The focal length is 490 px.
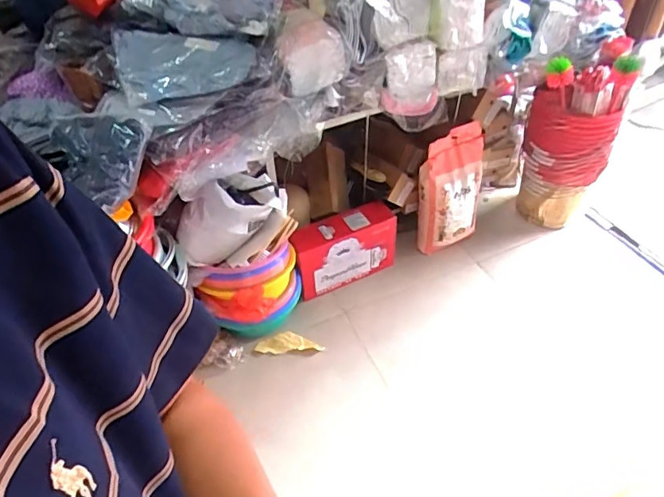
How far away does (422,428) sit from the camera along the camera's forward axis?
5.252 feet

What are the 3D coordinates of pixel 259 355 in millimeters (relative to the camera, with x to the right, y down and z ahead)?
(-253, 374, 1738)

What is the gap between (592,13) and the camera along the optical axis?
2211 millimetres

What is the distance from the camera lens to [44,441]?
20.9cm

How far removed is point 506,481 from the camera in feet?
4.816

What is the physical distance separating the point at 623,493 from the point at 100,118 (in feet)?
5.812

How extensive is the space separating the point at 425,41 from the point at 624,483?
1.498 m

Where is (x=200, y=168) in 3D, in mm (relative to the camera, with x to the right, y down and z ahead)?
(-358, -218, 1362)

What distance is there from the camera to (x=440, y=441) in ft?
5.156

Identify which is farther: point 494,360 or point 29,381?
point 494,360

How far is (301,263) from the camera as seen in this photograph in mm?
1807

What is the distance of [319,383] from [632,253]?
62.59 inches

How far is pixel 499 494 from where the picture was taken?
1.453 meters

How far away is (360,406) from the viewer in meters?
1.665

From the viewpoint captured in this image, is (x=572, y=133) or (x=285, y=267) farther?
(x=572, y=133)

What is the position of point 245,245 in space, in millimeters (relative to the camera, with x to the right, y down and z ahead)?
(-266, -8, 1526)

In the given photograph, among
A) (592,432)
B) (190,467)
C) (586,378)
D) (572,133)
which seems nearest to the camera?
(190,467)

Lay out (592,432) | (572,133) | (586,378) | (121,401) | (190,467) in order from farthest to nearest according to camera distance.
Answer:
(572,133) → (586,378) → (592,432) → (190,467) → (121,401)

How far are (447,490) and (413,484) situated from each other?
0.104m

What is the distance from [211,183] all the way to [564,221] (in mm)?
1691

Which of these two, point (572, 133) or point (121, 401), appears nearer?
point (121, 401)

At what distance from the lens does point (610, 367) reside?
1.737 m

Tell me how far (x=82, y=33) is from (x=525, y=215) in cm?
194.1
